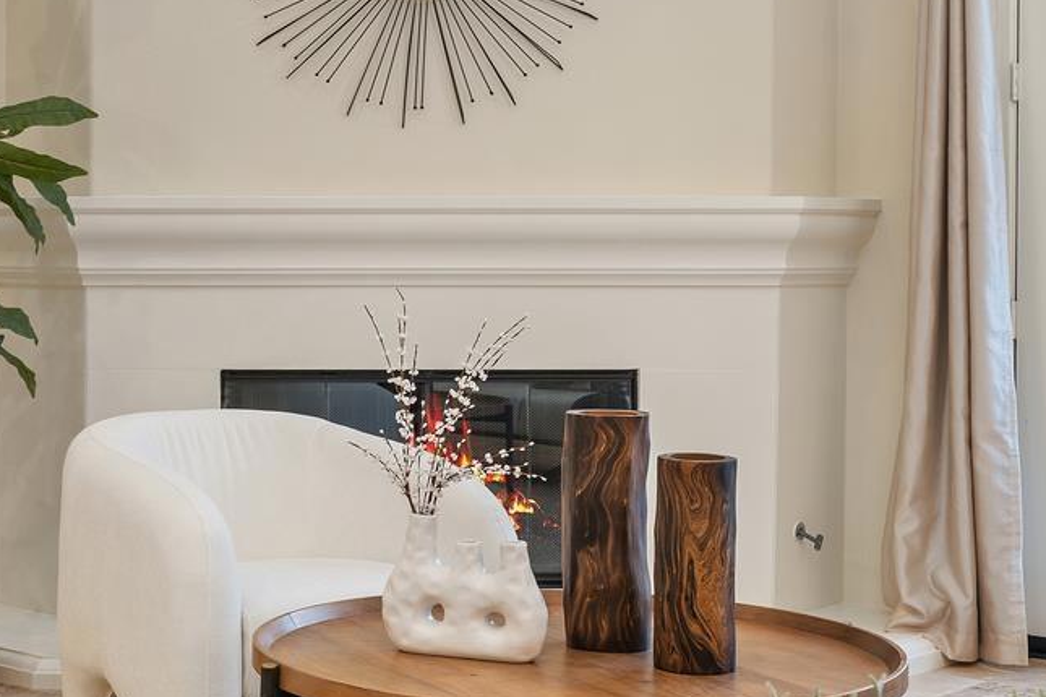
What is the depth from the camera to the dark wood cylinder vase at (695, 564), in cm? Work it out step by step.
Edge pixels: (695, 453), (694, 675)
Real size across the line of sight: about 35.2 cm
Size in pixels = sqrt((695 - 694)^2 + (675 - 453)^2) = 222 px
Focal length: about 2110 px
Distance from the camera = focal length * real size / size in pixels = 2110 * 35.2 / 222 = 334.6 cm
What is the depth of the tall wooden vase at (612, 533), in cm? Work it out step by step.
Edge pixels: (605, 409), (608, 653)
Real size across the line of sight: about 40.9 cm
Size in pixels = sqrt((608 - 605)^2 + (653 - 409)^2) = 244 px
Distance from the camera = focal length * real size / size in pixels = 2110 * 40.9 / 244 = 353.7 cm
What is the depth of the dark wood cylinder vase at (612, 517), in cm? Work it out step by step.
Edge pixels: (606, 409), (606, 653)
Real size across the line of sight: about 40.9 cm
Size in pixels = 653 - 409 = 244 px
Distance from the camera = focal length * real size / size in pixels = 2110 * 40.9 / 244 = 353.7 cm
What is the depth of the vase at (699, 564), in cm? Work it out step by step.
Edge pixels: (695, 454), (694, 675)
Real size across the line of sight: about 35.1 cm
Size in pixels = sqrt((695 - 694)^2 + (675 - 454)^2) = 221 px
Distance from the camera = focal length * real size / size in pixels = 2110 * 35.1 / 221 = 335.1 cm
